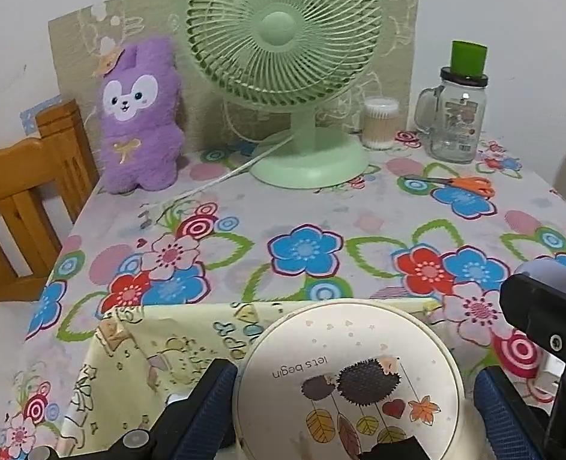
Looking through the camera, point (x=521, y=215) is about 16 inches away.
The camera's distance to point (x=469, y=339) comes out to 11 inches.
Looking through the camera, point (x=245, y=205) is about 18 inches away.
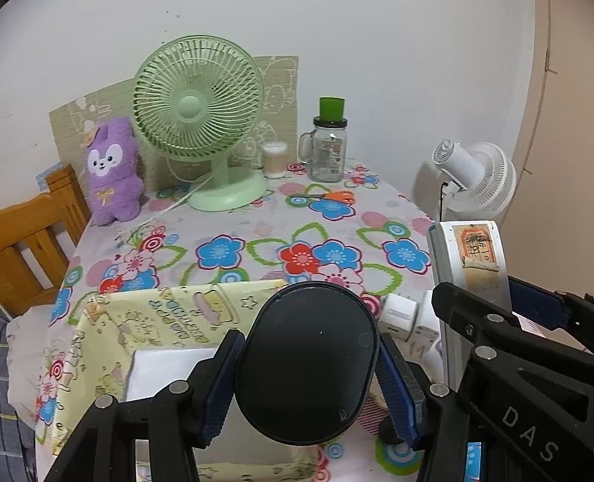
Looking through the camera, point (x=155, y=230) is about 18 inches away.
The camera's distance to point (x=449, y=176) comes out to 27 inches.
Looking through the camera, point (x=381, y=319) is about 11 inches away.
